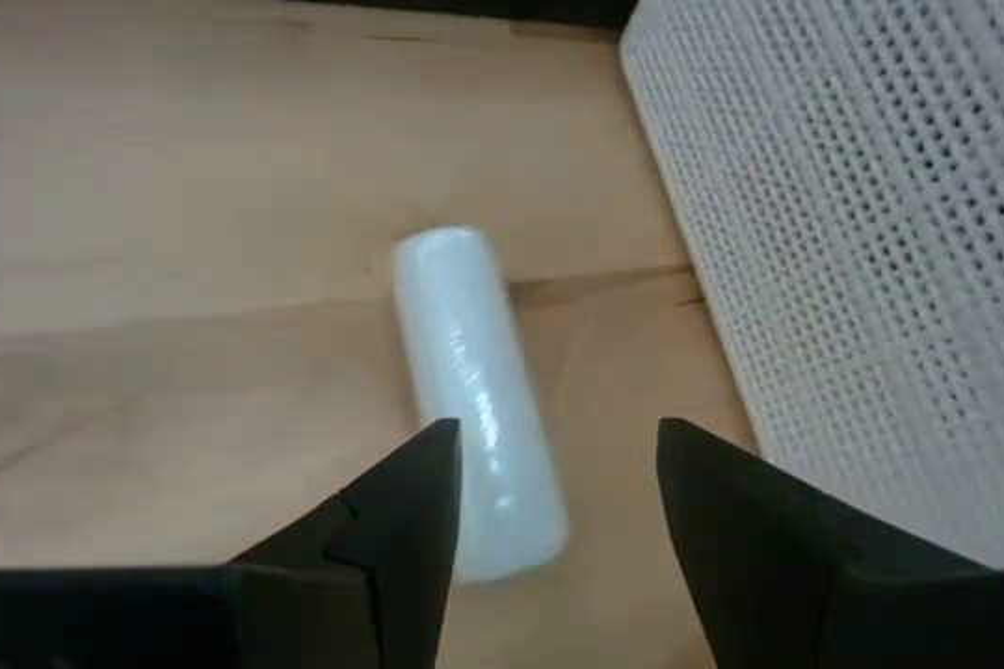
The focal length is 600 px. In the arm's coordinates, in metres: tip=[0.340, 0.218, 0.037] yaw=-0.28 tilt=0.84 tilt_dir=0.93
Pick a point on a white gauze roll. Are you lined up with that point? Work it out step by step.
White gauze roll: pixel (469, 372)
Going straight down, the gripper lands at: (514, 474)
Error right in the picture ≈ -0.012 m
Error up in the picture ≈ 0.023 m
Picture right, in the arm's axes = (cos(yaw), sin(yaw)) = (cos(-0.28), sin(-0.28)) = (0.961, -0.276)
Picture up, in the arm's axes = (-sin(yaw), cos(yaw)) = (0.276, 0.961)
Move = error right * picture right + error up * picture up = -0.012 * (0.961, -0.276) + 0.023 * (0.276, 0.961) = (-0.005, 0.025) m
New position = tip + move = (0.340, 0.218) + (-0.005, 0.025) = (0.335, 0.243) m
Distance to move = sqrt((-0.005)^2 + 0.025^2) = 0.025 m
Lined up (within 0.02 m)? 0.025 >= 0.02, so no
